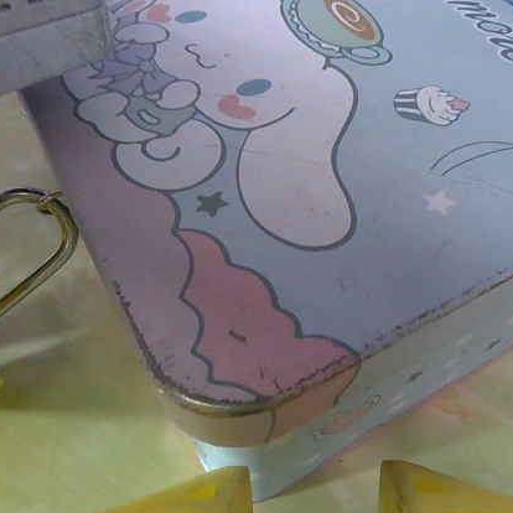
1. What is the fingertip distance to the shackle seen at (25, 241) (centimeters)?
14.3 centimeters from the fingertips.
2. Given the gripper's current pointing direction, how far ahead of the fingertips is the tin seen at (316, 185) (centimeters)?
About 2.3 centimeters.
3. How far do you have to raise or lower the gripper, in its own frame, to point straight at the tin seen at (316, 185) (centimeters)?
It's 5.3 centimeters up.
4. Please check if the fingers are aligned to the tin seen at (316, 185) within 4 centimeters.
No
